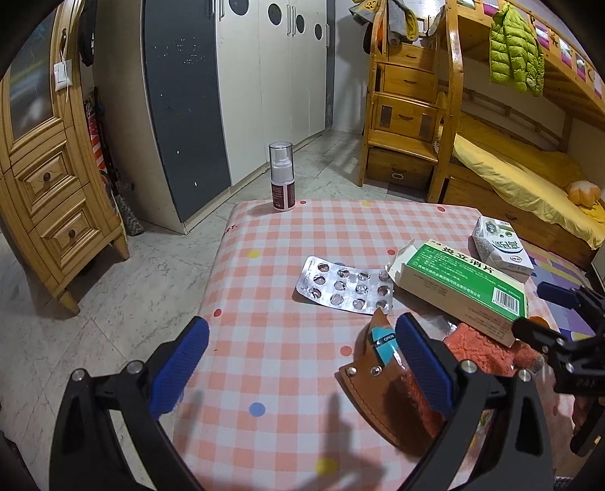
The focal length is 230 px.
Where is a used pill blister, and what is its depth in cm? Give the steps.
Position in the image: (332, 285)
Opposite edges: (299, 277), (392, 295)
Apparent span = √((392 - 299)² + (295 - 277)²) = 95 px
Real span ≈ 9.5 cm
Depth = focal length × real span / apparent span = 230 × 9.5 / 95 = 23.0 cm
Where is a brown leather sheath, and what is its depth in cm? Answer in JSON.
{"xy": [379, 399], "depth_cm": 13.8}
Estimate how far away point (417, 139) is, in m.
1.265
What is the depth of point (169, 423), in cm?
42.3
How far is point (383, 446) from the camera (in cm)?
11.6
